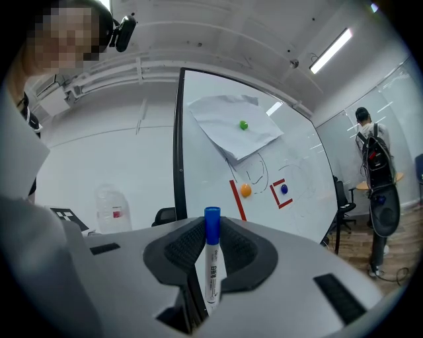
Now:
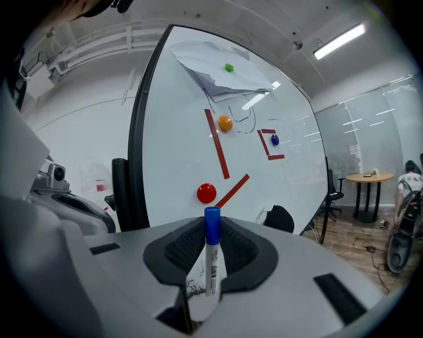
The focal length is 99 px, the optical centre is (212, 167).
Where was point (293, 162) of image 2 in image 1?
[299, 201]
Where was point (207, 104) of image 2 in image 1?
[231, 175]
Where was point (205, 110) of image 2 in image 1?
[230, 181]
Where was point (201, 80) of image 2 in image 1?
[224, 151]
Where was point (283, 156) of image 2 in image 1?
[291, 200]
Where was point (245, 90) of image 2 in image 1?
[259, 148]
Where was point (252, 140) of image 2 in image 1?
[266, 196]
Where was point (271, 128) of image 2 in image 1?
[281, 178]
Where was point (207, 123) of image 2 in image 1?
[233, 193]
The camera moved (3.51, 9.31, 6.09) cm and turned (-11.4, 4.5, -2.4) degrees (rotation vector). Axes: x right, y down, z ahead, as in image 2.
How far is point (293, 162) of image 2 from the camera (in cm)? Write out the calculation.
Same point in image 1: (299, 201)
Lens distortion: too large to triangulate
Depth ≈ 27.5 cm
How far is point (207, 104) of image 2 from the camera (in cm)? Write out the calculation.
Same point in image 1: (231, 175)
Lens distortion: too large to triangulate
Depth ≈ 17.0 cm
